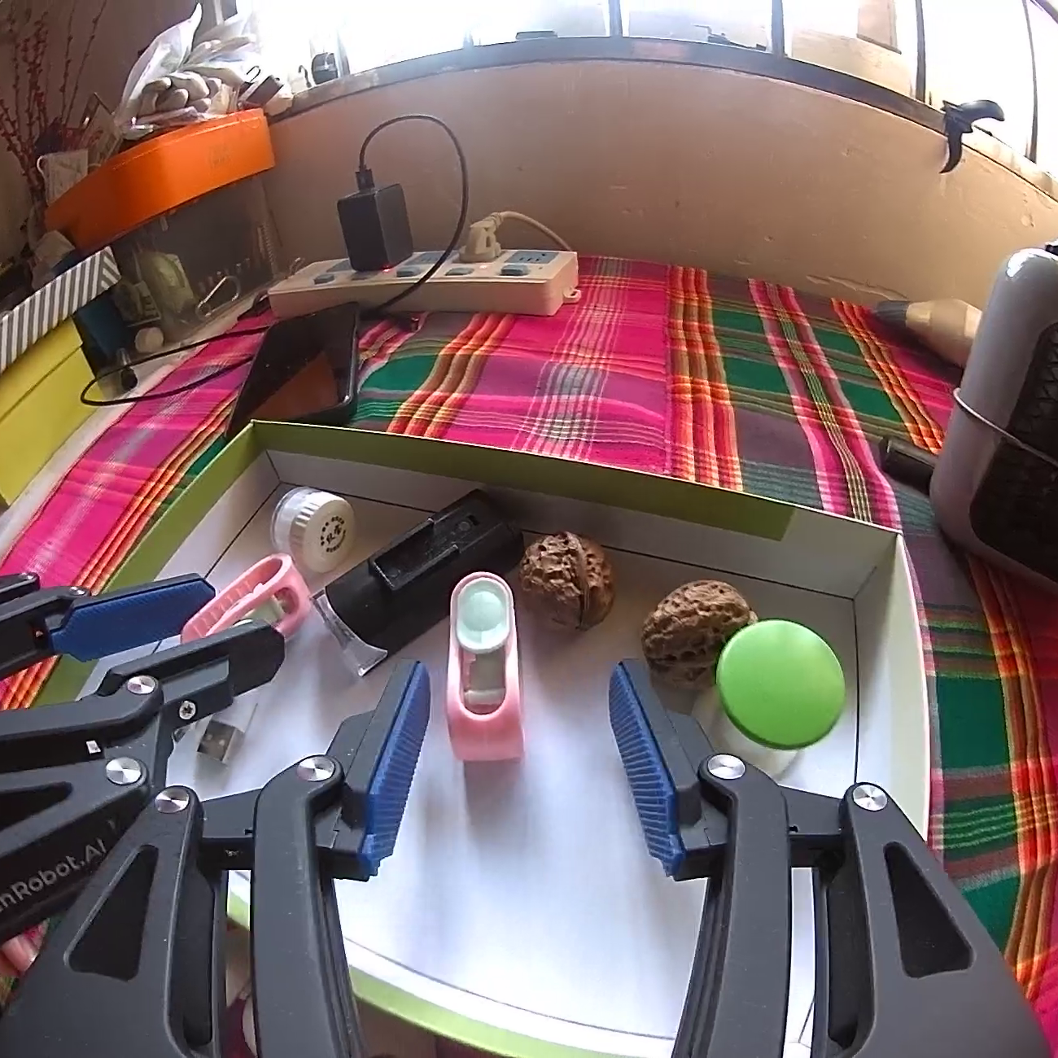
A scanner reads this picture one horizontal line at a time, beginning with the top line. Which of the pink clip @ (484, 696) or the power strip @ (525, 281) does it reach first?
the power strip
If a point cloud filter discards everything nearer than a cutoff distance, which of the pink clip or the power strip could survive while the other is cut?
the power strip
